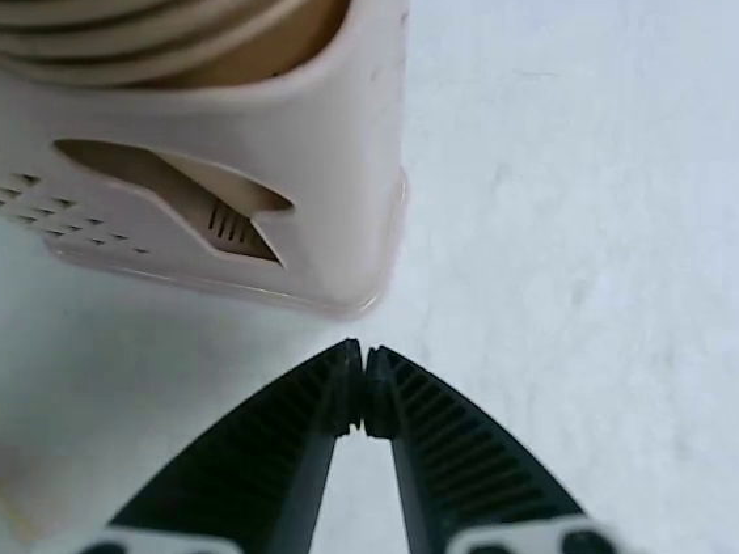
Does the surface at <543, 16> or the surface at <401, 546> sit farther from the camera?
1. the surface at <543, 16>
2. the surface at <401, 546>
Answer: 1. the surface at <543, 16>
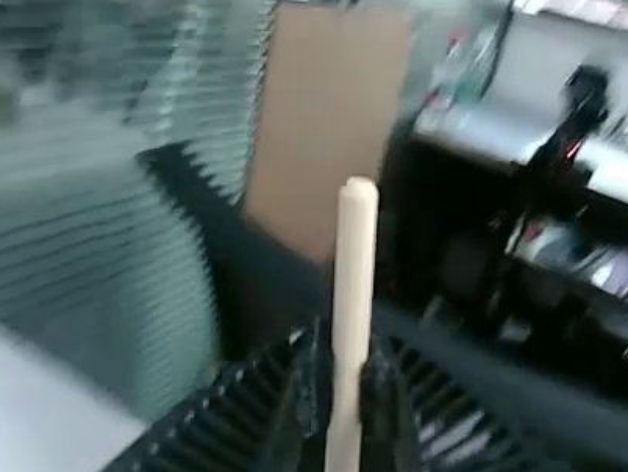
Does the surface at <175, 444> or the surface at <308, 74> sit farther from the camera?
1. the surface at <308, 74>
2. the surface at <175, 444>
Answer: 1. the surface at <308, 74>
